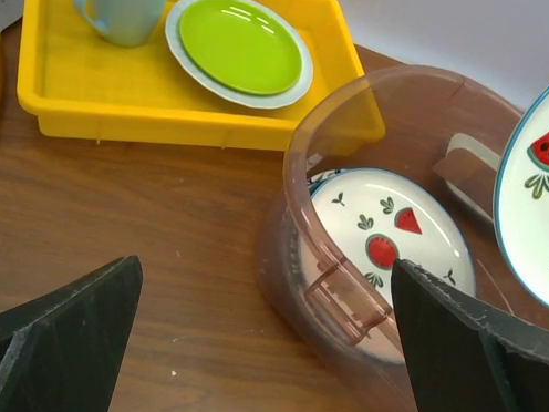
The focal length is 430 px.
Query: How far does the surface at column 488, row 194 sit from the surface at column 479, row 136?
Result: roughly 80 millimetres
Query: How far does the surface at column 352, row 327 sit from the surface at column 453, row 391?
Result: roughly 179 millimetres
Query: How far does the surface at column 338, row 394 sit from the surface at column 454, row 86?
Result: roughly 324 millimetres
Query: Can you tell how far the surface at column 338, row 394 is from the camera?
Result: Its depth is about 398 millimetres.
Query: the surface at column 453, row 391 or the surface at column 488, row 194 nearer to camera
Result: The closer one is the surface at column 453, row 391.
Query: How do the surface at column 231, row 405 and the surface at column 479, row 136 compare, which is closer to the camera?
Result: That would be the surface at column 231, row 405.
